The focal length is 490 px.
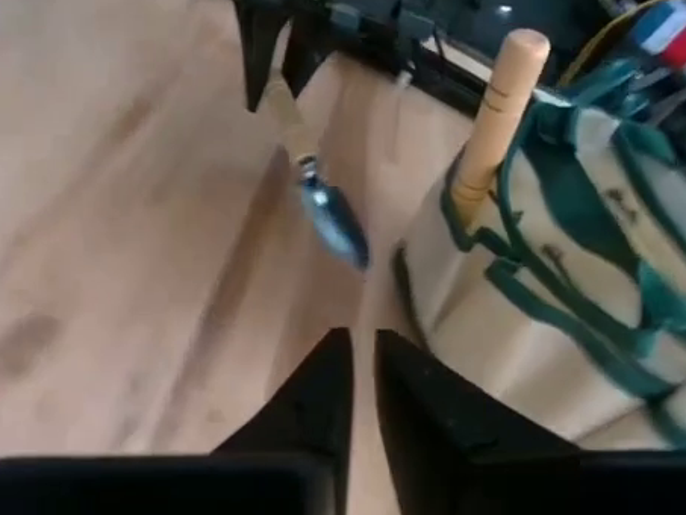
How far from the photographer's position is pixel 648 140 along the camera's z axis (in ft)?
0.892

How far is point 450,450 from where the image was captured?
61 mm

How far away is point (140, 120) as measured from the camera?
322 mm

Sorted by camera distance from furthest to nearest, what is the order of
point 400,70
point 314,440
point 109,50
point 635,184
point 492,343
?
point 400,70
point 109,50
point 635,184
point 492,343
point 314,440

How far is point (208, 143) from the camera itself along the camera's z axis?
0.339 meters

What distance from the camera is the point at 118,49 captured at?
0.361 metres

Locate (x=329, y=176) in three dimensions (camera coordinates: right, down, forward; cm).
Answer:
(-1.1, -6.2, 37.8)

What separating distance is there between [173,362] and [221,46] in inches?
12.31

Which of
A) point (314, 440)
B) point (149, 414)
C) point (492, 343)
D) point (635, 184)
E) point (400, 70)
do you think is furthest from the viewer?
point (400, 70)

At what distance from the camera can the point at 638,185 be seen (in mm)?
258

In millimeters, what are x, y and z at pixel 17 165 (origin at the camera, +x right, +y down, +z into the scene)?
(-177, -50, 257)

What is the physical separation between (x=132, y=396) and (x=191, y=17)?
0.363 metres

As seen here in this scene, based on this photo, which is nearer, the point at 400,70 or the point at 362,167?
the point at 362,167

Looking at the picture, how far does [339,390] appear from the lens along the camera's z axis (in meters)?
0.074

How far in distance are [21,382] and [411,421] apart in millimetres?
186

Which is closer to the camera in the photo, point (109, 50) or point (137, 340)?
point (137, 340)

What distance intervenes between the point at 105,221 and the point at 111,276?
0.120 ft

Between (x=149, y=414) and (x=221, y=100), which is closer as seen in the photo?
(x=149, y=414)

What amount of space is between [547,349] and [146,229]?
21.3cm

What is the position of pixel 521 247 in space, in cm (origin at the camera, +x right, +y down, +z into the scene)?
(7.7, -0.4, 21.6)

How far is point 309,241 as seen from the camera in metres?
0.323

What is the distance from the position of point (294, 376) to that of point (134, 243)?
8.32 inches

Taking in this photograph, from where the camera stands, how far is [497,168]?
22.3 cm
